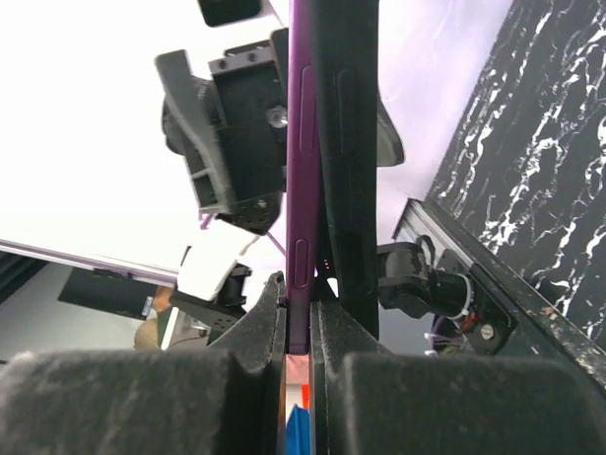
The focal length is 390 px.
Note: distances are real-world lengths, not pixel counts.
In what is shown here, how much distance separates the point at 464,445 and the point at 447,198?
68.9 cm

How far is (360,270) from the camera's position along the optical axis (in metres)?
0.105

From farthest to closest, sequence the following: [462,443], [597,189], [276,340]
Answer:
[597,189] > [276,340] > [462,443]

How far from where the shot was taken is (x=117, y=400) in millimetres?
32

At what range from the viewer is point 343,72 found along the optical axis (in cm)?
7.7

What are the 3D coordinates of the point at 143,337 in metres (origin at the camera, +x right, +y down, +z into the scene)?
(-1.237, 0.847, 2.974)

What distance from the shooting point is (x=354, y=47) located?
0.076 metres

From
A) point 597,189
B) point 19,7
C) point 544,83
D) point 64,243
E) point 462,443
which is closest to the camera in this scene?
point 462,443

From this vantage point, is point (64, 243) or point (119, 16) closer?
point (119, 16)

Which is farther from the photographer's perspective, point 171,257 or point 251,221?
point 171,257

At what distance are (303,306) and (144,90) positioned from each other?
2.295ft

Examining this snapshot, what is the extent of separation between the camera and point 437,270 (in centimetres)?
52.9

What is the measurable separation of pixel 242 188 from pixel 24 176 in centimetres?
69.6

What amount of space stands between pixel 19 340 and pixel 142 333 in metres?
1.003

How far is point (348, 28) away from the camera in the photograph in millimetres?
74

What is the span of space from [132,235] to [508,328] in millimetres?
707

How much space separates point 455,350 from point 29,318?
3.665m

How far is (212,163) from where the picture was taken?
206 mm

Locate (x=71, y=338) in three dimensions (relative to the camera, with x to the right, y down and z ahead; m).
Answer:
(-1.907, 0.908, 3.149)

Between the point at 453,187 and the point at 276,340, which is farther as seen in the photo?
the point at 453,187

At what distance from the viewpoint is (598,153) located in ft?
1.297

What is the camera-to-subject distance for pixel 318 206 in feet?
0.316

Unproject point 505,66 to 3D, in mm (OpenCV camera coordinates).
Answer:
(316, -250, 597)
